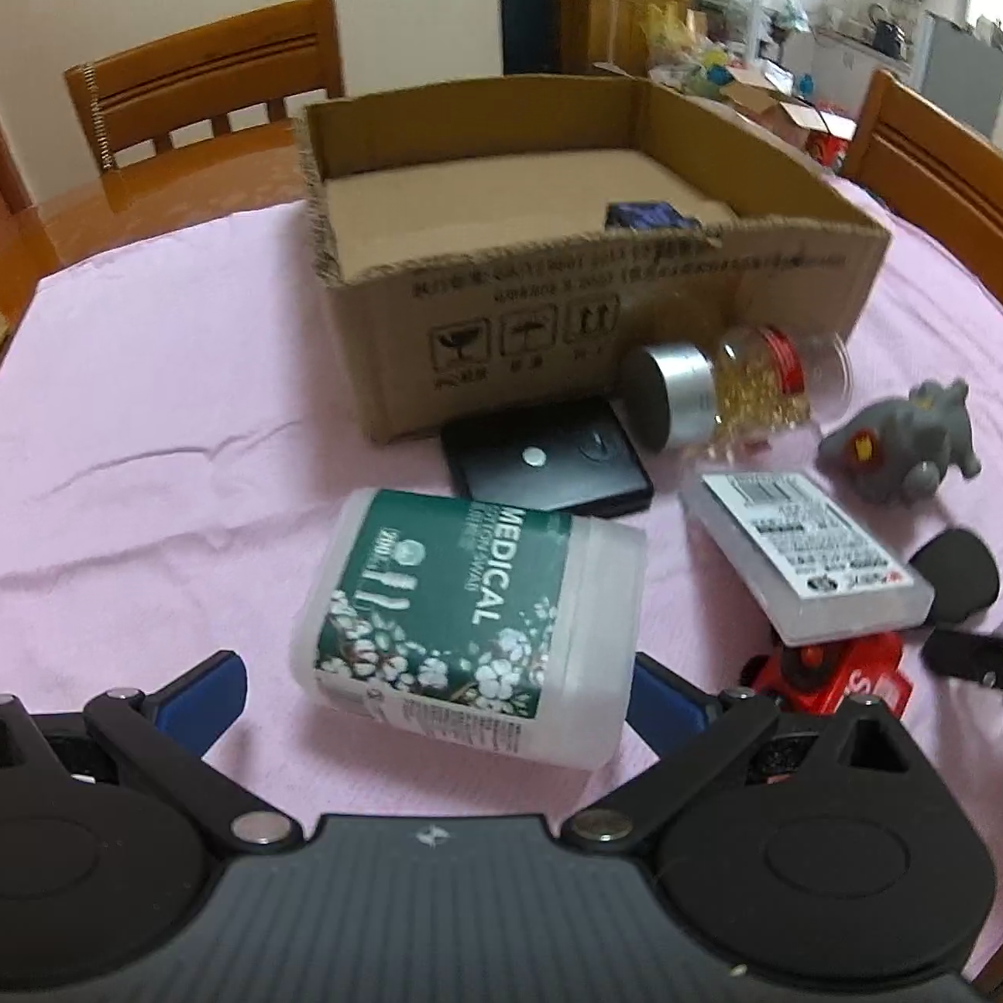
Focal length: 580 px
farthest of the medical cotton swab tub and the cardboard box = The cardboard box
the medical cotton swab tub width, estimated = 8.0 centimetres
